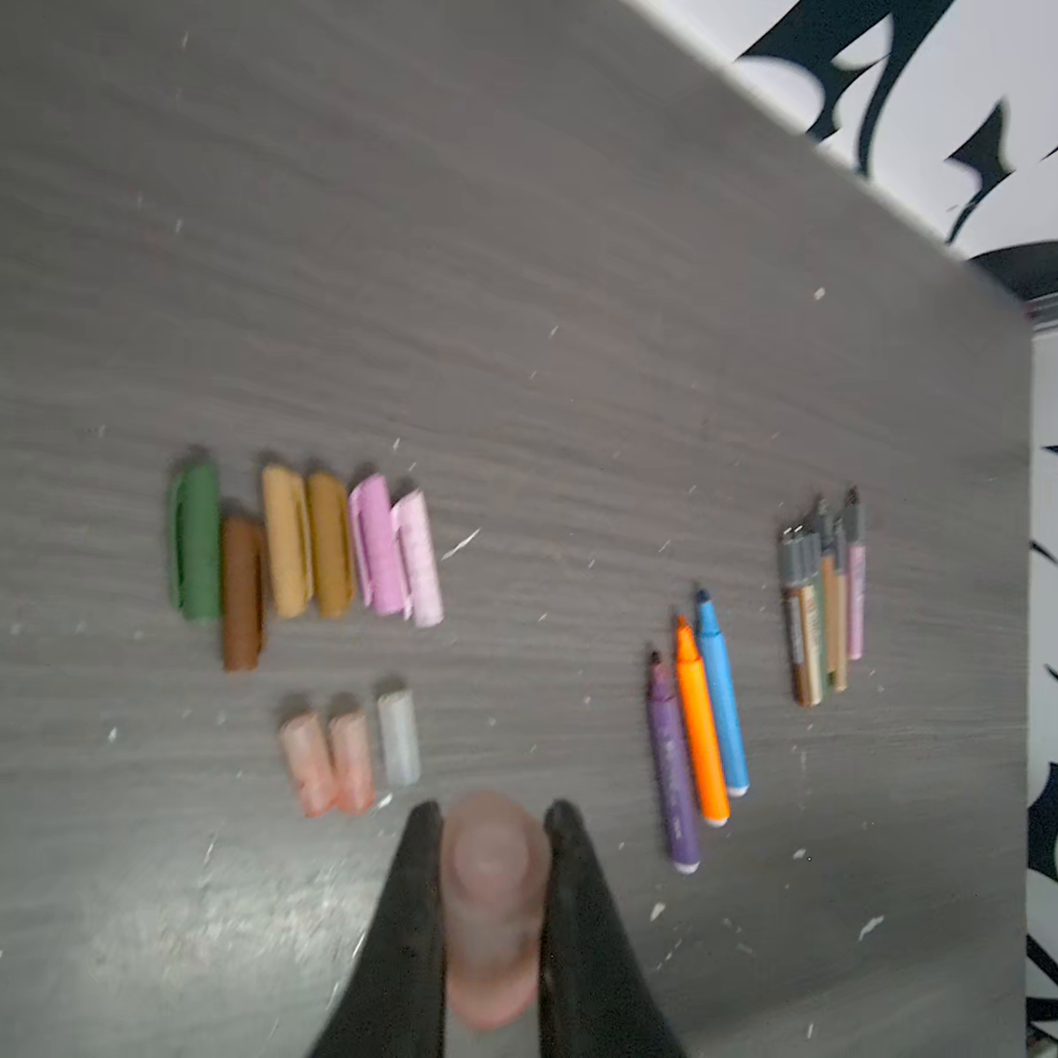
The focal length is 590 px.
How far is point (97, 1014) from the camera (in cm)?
21.8
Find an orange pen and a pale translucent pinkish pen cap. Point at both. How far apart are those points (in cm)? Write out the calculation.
Orange pen: pixel (692, 677), depth ≈ 35.9 cm
Pale translucent pinkish pen cap: pixel (493, 879), depth ≈ 7.4 cm
Gap in the image plane ≈ 13.4 cm
Depth gap = 35.9 − 7.4 = 28.5 cm
Distance = √(gap in the image plane² + depth gap²) = √(13.4² + 28.5²) = 31.5 cm
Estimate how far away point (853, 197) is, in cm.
49.4
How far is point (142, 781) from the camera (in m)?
0.228
